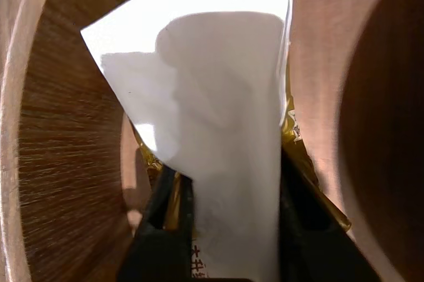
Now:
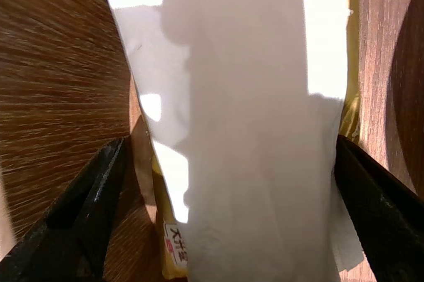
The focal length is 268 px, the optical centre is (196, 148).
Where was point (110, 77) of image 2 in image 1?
[107, 121]
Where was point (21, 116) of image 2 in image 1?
[37, 159]
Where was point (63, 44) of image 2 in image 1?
[73, 99]
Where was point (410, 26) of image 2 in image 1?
[346, 88]
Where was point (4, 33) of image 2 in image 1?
[31, 96]
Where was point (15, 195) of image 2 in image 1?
[28, 224]
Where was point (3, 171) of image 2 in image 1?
[21, 204]
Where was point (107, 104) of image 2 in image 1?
[103, 144]
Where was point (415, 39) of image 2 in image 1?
[351, 98]
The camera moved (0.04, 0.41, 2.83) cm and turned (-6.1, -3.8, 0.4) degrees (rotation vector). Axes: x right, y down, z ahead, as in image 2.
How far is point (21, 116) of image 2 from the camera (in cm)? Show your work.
Same point in image 1: (37, 159)
Lens distortion: small
With the camera's turn undone = (37, 159) rotated by (6.1, 3.8, -0.4) degrees = (60, 132)
Parallax in x = 60 − 21 = 39 px
Pixels from centre = 60 − 196 = -136 px
Depth = (focal length × move right − pixels from centre × move ahead) ÷ parallax = (268 × 0.04 − (-136) × 2.83) ÷ 39 = (10.72 − (-384.88)) ÷ 39 = 395.6 ÷ 39 = 10.1 cm
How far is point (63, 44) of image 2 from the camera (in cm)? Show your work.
Same point in image 1: (73, 99)
Lens distortion: small
With the camera's turn undone = (73, 99) rotated by (6.1, 3.8, -0.4) degrees = (91, 71)
Parallax in x = 91 − 63 = 28 px
Pixels from centre = 91 − 196 = -105 px
Depth = (focal length × move right − pixels from centre × move ahead) ÷ parallax = (268 × 0.04 − (-105) × 2.83) ÷ 28 = (10.72 − (-297.15)) ÷ 28 = 307.87 ÷ 28 = 11.0 cm
